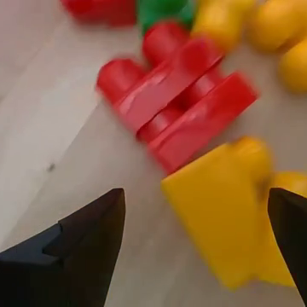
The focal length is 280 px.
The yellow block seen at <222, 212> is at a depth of 0.13 m.
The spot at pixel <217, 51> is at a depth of 0.14 m.
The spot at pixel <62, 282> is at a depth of 0.06 m.
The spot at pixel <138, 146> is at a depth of 0.16 m.
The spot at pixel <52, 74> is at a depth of 0.16 m.
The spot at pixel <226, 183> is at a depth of 0.13 m.
